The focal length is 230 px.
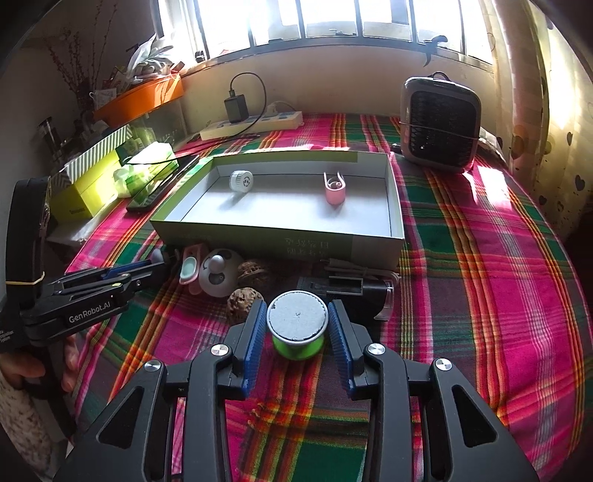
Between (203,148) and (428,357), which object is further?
(203,148)

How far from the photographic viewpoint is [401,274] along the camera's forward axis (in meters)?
0.17

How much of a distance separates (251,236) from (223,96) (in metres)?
0.56

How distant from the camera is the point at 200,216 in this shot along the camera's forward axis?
25.5cm

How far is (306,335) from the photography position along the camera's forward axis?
0.366 feet

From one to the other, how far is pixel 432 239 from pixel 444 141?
15.7 cm

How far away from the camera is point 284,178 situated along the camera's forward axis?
0.29m

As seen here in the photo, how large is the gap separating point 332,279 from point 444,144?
0.25 meters

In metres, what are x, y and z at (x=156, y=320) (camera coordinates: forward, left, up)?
(0.166, 0.120, -0.062)

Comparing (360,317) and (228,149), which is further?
(228,149)

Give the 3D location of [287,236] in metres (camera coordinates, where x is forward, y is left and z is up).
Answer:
(0.170, 0.006, 0.009)

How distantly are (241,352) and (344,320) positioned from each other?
1.87 inches

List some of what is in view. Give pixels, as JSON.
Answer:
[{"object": "window", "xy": [333, 18]}]

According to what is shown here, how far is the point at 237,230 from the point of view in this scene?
180 mm

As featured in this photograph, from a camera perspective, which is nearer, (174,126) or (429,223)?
(429,223)

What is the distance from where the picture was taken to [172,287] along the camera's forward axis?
0.19 m

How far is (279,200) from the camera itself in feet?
0.83

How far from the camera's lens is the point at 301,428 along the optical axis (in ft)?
0.34
